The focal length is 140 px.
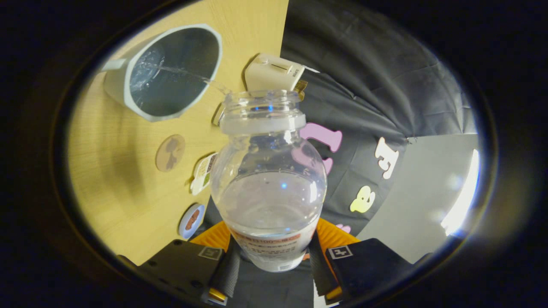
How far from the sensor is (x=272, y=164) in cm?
6.6

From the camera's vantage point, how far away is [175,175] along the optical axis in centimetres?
27.6

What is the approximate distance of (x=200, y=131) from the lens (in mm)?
324

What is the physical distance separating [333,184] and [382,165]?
505mm

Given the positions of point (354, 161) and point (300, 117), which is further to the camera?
point (354, 161)

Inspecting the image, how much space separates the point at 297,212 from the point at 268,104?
0.062 m

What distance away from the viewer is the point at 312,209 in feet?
0.225

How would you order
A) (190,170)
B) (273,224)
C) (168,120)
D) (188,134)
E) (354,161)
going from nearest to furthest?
(273,224) → (168,120) → (188,134) → (190,170) → (354,161)

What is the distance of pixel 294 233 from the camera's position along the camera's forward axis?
6.6 cm

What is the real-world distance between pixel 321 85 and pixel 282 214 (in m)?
0.958

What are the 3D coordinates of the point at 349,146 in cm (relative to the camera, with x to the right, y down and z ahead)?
(47.9, -9.8, 84.1)

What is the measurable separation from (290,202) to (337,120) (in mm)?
889

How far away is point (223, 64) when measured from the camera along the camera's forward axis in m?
0.232

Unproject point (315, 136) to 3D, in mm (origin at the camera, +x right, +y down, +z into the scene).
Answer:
(227, -159, 806)

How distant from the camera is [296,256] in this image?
0.289 feet

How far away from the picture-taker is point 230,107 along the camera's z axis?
6.4 centimetres

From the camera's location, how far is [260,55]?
295 mm

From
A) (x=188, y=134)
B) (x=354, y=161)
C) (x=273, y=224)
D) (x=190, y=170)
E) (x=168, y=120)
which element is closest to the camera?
(x=273, y=224)

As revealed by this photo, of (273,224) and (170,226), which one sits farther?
(170,226)

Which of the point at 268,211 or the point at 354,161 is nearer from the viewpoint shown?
the point at 268,211

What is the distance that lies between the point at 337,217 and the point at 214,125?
101.4 cm

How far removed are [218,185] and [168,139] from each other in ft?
0.719

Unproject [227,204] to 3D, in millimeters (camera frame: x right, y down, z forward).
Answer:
(-26, 27, 67)
